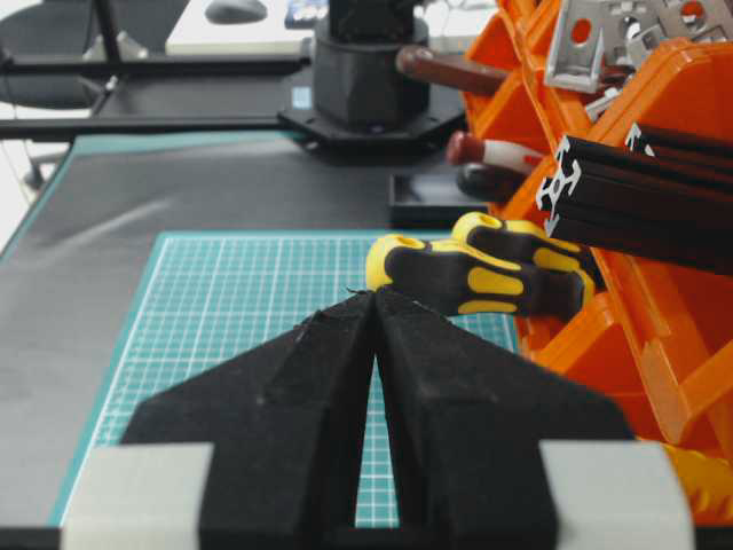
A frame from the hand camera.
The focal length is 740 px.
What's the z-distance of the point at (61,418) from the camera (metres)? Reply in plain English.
The camera is separated from the point at (61,418) by 0.479 metres.
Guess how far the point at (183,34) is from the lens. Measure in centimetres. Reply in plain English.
Measured from the camera, the point at (183,34) is 104.6 centimetres away.
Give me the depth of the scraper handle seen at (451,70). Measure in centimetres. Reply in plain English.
From where the picture was taken, the scraper handle seen at (451,70) is about 45.6 centimetres away.
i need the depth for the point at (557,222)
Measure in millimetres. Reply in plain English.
The distance between the lens and the point at (557,222) is 179 millimetres.
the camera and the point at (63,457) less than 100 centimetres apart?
yes
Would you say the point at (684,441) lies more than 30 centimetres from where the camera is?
no
